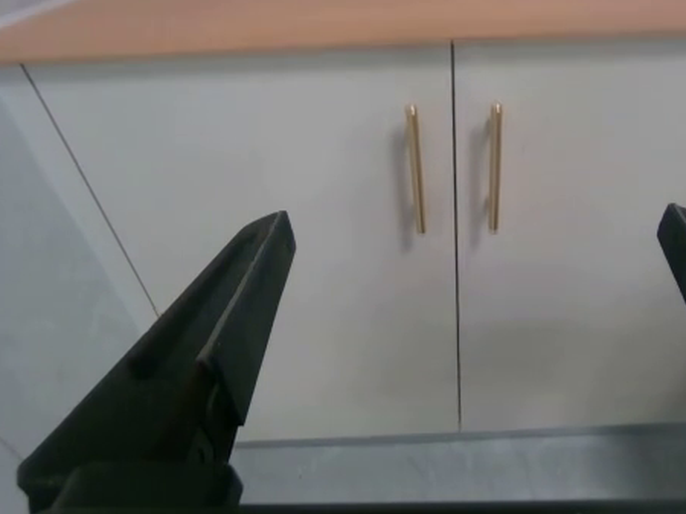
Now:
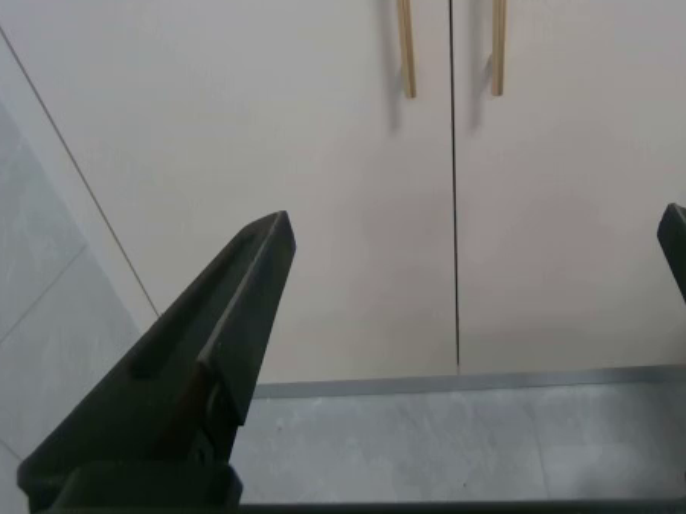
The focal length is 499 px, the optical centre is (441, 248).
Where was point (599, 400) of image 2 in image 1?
[586, 449]
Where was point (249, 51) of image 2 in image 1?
[285, 194]
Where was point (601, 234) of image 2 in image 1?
[584, 322]
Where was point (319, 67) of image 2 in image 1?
[343, 205]
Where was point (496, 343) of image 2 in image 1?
[492, 406]
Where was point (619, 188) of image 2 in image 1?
[599, 288]
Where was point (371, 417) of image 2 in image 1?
[380, 465]
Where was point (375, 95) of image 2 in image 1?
[390, 224]
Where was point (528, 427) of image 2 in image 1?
[521, 475]
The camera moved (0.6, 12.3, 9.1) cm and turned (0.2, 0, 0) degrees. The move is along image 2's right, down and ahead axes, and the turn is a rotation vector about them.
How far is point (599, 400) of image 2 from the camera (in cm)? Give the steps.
In image 1: (586, 449)
Lens distortion: small
With the camera's turn undone = (586, 449) rotated by (-0.2, 0, 0) degrees = (586, 451)
Parallax in y = 451 − 400 = 51 px
Pixels from centre = 451 − 248 = 203 px
Depth = (focal length × move down − pixels from centre × move ahead) / parallax = (499 × 12.3 − 203 × 9.1) / 51 = (6137.7 − 1847.3) / 51 = 4290.4 / 51 = 84.1 cm
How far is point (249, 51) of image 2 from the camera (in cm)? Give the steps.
In image 1: (285, 194)
Lens distortion: small
With the camera's turn undone = (285, 194) rotated by (-0.2, 0, 0) degrees = (285, 196)
Parallax in y = 196 − 51 = 145 px
Pixels from centre = 196 − 248 = -52 px
Depth = (focal length × move down − pixels from centre × move ahead) / parallax = (499 × 12.3 − (-52) × 9.1) / 145 = (6137.7 − (-473.2)) / 145 = 6610.9 / 145 = 45.6 cm
